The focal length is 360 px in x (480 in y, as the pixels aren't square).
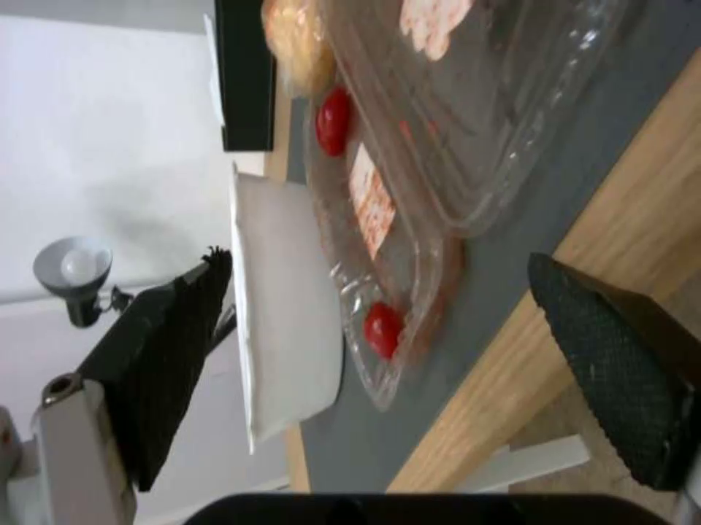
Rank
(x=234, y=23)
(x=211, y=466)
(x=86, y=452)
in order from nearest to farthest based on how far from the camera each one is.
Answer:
(x=86, y=452), (x=234, y=23), (x=211, y=466)

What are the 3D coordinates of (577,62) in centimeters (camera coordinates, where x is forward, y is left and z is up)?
(11.5, -7.4, 4.8)

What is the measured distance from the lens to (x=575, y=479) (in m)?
1.006

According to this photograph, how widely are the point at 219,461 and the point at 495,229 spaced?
1147 mm

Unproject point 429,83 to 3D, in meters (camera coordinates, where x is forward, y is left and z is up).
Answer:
(0.190, -0.042, 0.071)

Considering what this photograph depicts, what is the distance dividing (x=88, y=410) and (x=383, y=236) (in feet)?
0.653

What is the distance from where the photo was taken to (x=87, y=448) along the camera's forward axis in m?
0.063

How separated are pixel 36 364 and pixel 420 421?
3.859 feet

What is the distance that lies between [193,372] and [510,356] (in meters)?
0.128

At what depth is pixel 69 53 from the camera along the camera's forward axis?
25.26 inches

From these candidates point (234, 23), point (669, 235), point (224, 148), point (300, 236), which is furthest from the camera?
point (224, 148)

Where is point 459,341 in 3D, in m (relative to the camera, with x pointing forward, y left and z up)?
(0.188, -0.058, -0.032)

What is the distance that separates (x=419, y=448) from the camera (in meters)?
0.230

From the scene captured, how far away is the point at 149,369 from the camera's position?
8.1 centimetres

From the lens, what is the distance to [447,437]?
0.666 feet

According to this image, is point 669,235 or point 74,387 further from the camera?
point 669,235

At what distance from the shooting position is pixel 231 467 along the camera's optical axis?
1.086 metres

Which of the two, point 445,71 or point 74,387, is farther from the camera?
point 445,71

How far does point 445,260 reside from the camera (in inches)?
7.24

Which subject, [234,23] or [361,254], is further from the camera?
[234,23]

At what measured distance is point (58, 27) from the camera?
618 millimetres

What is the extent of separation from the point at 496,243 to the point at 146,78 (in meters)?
0.772

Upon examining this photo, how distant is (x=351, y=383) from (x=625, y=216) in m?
0.258
